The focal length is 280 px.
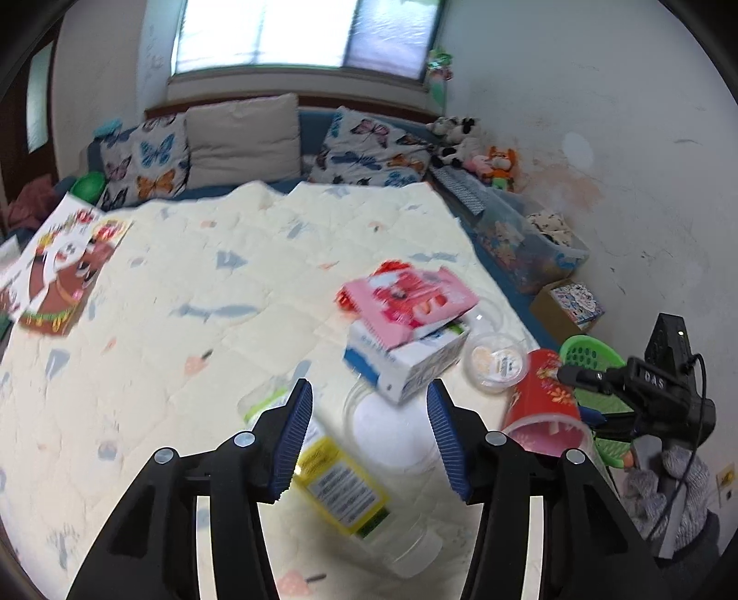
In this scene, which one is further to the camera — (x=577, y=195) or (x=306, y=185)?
(x=577, y=195)

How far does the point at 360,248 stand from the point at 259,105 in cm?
125.4

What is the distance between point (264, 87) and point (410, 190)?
6.142 ft

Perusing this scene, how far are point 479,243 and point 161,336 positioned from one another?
46.65 inches

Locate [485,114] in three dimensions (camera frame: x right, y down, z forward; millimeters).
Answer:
(688, -1175, 1269)

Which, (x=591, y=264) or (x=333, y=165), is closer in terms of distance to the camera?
(x=591, y=264)

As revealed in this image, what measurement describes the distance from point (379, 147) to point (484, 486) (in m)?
1.556

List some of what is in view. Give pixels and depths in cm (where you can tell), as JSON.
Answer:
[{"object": "picture book", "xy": [60, 273]}, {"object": "pink packet", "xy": [411, 300], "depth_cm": 22.9}, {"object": "yellow label", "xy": [342, 494], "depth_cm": 13.9}, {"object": "red cup", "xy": [544, 402], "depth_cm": 19.1}, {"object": "basket", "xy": [586, 356], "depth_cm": 44.5}, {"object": "clear lid", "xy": [383, 425]}]

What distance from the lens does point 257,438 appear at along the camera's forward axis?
0.075 metres

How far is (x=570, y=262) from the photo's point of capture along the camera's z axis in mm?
847

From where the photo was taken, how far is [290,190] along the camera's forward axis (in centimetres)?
123.4

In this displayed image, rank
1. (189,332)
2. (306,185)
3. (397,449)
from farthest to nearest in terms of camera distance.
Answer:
(306,185) > (189,332) > (397,449)

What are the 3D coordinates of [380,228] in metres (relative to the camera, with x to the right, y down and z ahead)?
(0.020, -0.141, 0.452)

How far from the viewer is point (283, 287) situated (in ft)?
1.050

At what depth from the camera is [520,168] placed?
1143 millimetres

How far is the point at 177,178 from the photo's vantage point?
1.074m

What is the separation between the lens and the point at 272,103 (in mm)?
1065

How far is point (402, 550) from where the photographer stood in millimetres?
127
